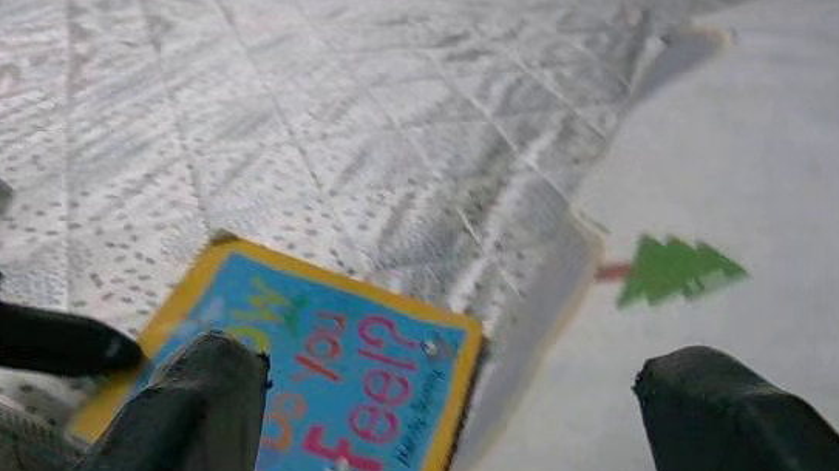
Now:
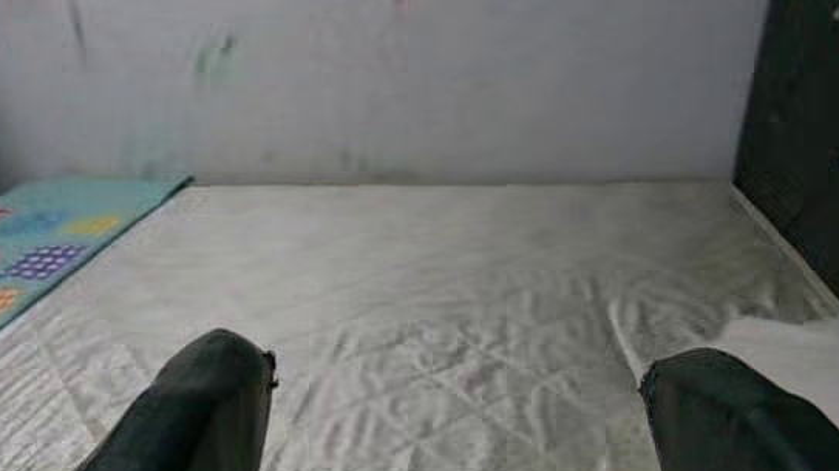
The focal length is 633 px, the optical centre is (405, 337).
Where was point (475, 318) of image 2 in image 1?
[493, 18]
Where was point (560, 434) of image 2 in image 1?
[516, 108]
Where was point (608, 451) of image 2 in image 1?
[558, 128]
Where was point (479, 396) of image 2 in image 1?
[454, 68]
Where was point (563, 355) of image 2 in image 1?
[566, 57]
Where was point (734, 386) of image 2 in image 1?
on the gripper
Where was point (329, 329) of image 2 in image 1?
[337, 1]
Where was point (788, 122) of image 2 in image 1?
out of view
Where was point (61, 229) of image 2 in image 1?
out of view
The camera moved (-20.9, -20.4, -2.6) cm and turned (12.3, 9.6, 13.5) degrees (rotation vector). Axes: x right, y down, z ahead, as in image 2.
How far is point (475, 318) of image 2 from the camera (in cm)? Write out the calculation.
Same point in image 1: (493, 18)
Lens distortion: small
Corrected for the turn = (493, 18) rotated by (-12.3, -9.6, -13.5) degrees = (329, 175)
Parallax in x = 329 - 475 = -146 px
Pixels from centre = 329 - 405 = -76 px
Depth = (focal length · move right - pixels from centre · move ahead) / parallax = (633 · (-20.9) - (-76) · (-2.6)) / (-146) = (-13229.7 - 197.6) / (-146) = -13427.3 / (-146) = 92.0 cm
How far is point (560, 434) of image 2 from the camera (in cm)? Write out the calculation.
Same point in image 1: (516, 108)
Lens distortion: small
Corrected for the turn = (516, 108) rotated by (-12.3, -9.6, -13.5) degrees = (369, 247)
Parallax in x = 369 - 560 = -191 px
Pixels from centre = 369 - 405 = -36 px
Depth = (focal length · move right - pixels from centre · move ahead) / parallax = (633 · (-20.9) - (-36) · (-2.6)) / (-191) = (-13229.7 - 93.6) / (-191) = -13323.3 / (-191) = 69.8 cm
